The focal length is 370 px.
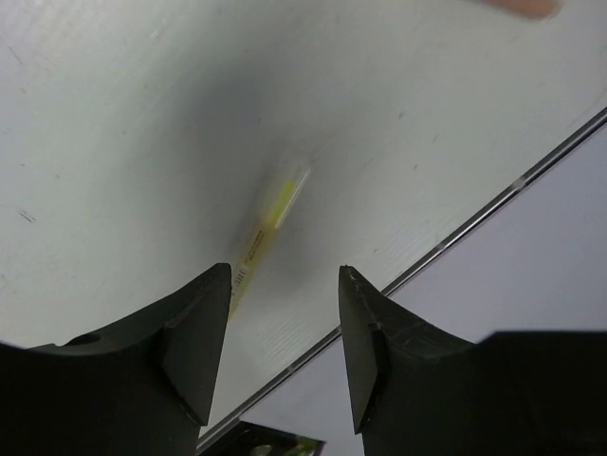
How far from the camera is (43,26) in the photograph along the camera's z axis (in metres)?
0.131

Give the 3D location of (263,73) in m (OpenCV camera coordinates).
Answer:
(-0.014, -0.069, 0.161)

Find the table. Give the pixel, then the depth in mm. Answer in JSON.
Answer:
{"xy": [115, 124], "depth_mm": 156}

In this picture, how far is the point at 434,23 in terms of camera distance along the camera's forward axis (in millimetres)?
169

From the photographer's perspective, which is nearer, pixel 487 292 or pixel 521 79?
pixel 521 79

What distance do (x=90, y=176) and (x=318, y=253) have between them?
0.130 m

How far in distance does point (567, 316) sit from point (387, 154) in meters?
0.308

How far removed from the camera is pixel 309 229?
21.8 centimetres

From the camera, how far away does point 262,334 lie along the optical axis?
259 millimetres

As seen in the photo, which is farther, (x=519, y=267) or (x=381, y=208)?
(x=519, y=267)

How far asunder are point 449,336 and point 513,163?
20.0cm

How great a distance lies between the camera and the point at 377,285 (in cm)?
26.4

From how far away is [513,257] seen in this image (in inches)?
11.29

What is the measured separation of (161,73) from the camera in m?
0.150

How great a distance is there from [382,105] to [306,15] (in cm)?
5.7

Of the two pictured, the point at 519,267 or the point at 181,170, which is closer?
the point at 181,170

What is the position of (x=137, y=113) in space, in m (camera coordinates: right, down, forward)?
(-0.067, -0.050, 0.156)

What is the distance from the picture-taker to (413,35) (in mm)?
170
